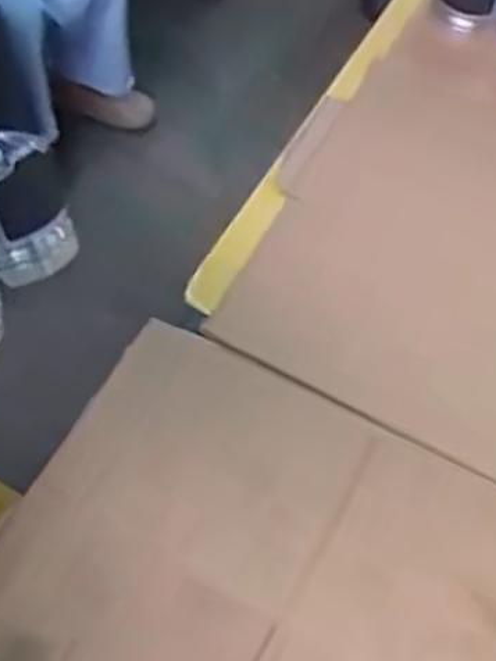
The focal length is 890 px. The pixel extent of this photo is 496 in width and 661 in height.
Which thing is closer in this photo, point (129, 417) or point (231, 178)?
point (129, 417)

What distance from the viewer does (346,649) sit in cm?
64.1

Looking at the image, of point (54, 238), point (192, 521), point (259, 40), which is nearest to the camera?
point (54, 238)

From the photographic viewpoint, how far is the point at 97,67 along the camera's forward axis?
1.65 metres

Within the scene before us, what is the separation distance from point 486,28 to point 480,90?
0.07 metres

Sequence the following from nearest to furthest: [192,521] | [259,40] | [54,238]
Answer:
[54,238]
[192,521]
[259,40]

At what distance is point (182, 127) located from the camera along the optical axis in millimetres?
1860

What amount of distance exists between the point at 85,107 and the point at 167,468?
1309 mm

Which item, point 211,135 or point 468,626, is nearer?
point 468,626

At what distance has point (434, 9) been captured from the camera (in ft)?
3.01

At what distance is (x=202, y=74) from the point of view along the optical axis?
72.70 inches

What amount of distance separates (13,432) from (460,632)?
0.82 metres

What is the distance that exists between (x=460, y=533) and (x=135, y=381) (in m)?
0.28

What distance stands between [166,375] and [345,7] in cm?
129.2

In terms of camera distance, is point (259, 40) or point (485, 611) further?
point (259, 40)

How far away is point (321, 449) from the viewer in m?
0.71

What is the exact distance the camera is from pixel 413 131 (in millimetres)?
862

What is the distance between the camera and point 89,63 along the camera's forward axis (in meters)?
1.65

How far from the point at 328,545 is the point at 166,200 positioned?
1301mm

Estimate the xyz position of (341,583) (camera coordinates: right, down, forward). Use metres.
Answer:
(0.069, 0.189, 0.666)

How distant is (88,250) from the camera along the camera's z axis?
190.9cm

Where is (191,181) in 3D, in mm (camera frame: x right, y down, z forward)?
(-121, -313, 1874)

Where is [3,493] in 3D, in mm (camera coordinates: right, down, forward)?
(-396, 264, 1421)
